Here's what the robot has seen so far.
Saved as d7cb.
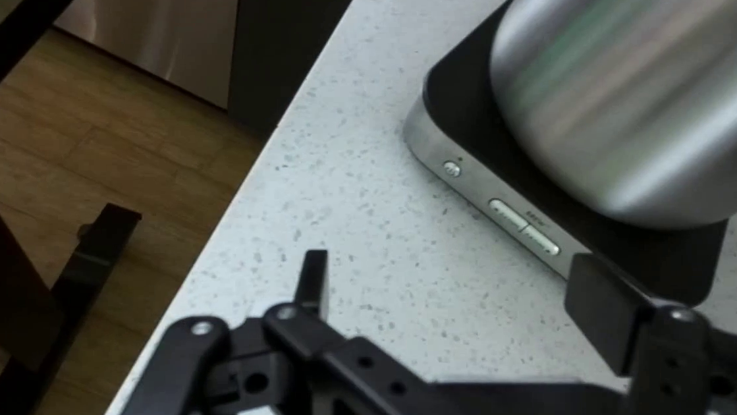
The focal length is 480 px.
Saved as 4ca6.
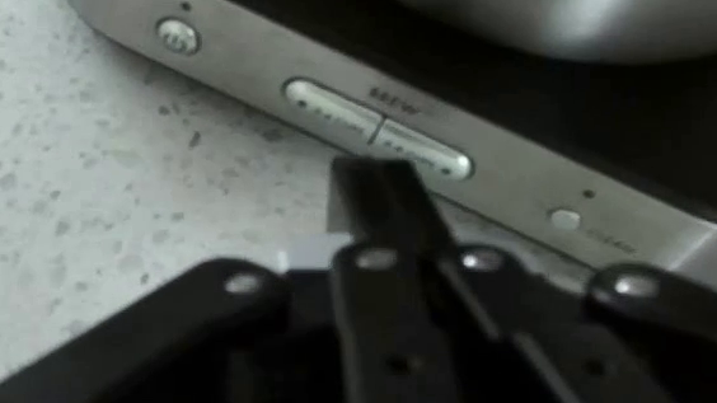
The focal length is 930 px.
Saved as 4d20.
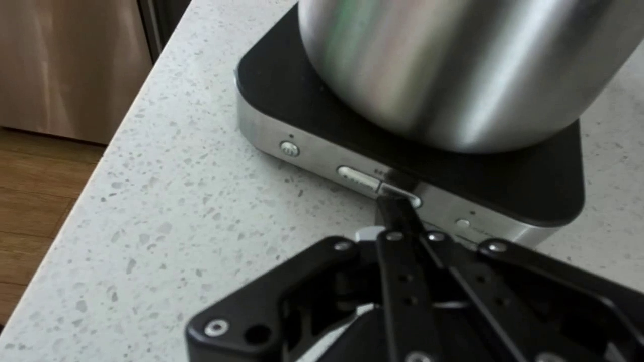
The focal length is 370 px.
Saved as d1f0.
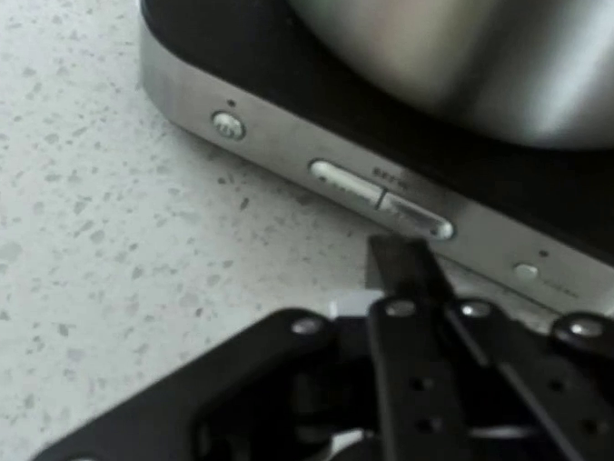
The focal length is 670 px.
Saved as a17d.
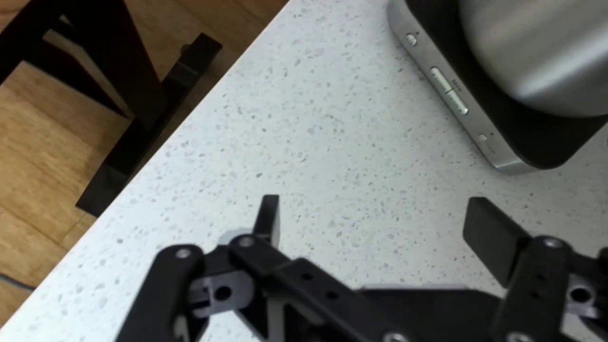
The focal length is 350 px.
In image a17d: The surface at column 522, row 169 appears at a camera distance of 24.8 cm.
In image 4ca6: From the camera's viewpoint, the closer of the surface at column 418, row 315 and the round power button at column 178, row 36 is the surface at column 418, row 315.
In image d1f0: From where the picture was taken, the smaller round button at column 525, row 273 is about 17.6 cm away.
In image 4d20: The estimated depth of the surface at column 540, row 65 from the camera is 13.3 cm.
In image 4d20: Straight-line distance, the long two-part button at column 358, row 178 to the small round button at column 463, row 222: 5.1 cm.
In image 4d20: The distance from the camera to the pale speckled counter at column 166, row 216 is 16.5 cm.
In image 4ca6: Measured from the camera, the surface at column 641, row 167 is 18.8 cm away.
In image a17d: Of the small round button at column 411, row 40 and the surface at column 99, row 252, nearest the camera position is the surface at column 99, row 252.
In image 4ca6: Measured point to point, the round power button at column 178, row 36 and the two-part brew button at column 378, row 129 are 4.5 cm apart.
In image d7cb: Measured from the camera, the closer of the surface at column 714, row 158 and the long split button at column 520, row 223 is the surface at column 714, row 158.
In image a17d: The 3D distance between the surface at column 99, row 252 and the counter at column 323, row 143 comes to 15.4 cm.
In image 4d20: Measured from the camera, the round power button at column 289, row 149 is 17.3 cm away.
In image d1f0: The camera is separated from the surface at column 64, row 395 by 15.2 cm.
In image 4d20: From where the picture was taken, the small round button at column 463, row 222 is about 16.7 cm away.
